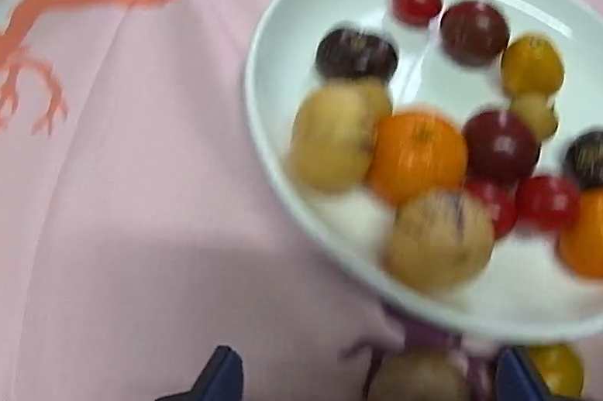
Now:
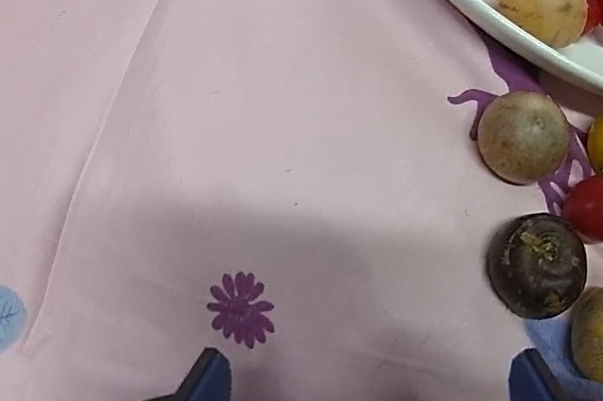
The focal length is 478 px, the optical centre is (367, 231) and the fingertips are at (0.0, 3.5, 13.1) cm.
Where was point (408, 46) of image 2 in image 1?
[292, 296]
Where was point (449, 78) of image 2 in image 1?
[339, 326]
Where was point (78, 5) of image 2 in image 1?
out of view
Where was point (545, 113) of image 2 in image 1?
[437, 386]
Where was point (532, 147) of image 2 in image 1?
out of view
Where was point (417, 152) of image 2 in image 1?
out of view
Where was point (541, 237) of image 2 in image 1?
out of view
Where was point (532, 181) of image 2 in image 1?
out of view
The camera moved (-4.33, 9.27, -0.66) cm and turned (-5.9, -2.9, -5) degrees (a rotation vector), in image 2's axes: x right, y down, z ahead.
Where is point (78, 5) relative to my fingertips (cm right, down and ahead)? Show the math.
In image 1: out of view, so can't triangulate
Depth ≈ 18.5 cm
Right of the camera ≈ -14.3 cm
Down from the camera ≈ -11.2 cm
Offset = (right, down, depth) − fingertips = (-14.3, -11.2, 18.5) − (0.0, 3.5, 13.1) = (-14.3, -14.7, 5.4) cm
Would closing now pinch that exact spot? no
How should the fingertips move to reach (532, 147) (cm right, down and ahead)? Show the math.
In image 1: out of view, so can't triangulate
Depth ≈ 18.3 cm
Right of the camera ≈ 6.7 cm
Down from the camera ≈ -3.4 cm
Offset = (right, down, depth) − fingertips = (6.7, -3.4, 18.3) − (0.0, 3.5, 13.1) = (6.7, -6.9, 5.2) cm
Would closing now pinch that exact spot? no
